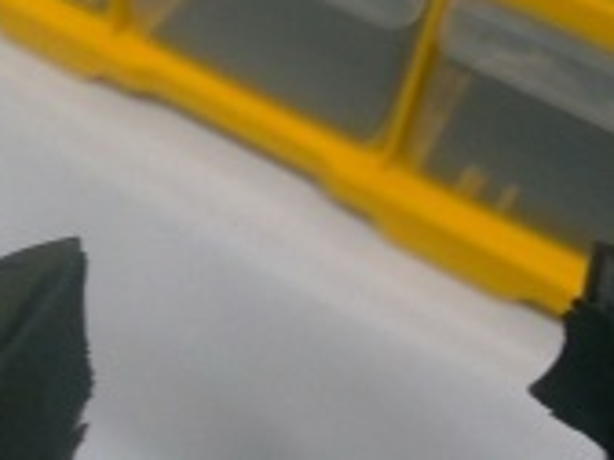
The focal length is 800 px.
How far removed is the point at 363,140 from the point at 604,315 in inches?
7.64

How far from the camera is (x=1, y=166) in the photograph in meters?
0.30

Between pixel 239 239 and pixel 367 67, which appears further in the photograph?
pixel 239 239

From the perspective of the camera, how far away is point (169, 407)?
25.5cm

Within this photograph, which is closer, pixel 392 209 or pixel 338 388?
pixel 338 388

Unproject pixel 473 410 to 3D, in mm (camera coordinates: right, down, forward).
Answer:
(55, 61, 268)

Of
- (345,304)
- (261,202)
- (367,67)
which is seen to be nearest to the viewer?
(367,67)

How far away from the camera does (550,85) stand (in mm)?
222

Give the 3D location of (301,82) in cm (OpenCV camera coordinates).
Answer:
(-0.3, -5.3, 28.7)

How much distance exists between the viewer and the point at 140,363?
26.2 centimetres

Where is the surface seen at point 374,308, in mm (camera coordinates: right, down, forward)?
(24, 28, 287)

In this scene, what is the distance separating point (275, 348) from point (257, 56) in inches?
4.15

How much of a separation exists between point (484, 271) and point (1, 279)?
0.22m

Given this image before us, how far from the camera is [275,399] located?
0.857 feet

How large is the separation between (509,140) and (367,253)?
71mm

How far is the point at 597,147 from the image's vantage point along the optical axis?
9.49 inches

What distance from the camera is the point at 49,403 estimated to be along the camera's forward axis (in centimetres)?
8.2

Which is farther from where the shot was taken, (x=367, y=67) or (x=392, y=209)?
(x=392, y=209)

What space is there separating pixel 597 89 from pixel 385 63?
0.07 m

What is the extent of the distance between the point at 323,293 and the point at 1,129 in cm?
14.5

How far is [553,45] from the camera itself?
0.716 ft

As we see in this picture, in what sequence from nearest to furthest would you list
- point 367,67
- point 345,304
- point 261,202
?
point 367,67 < point 345,304 < point 261,202

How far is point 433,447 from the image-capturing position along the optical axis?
25.9cm
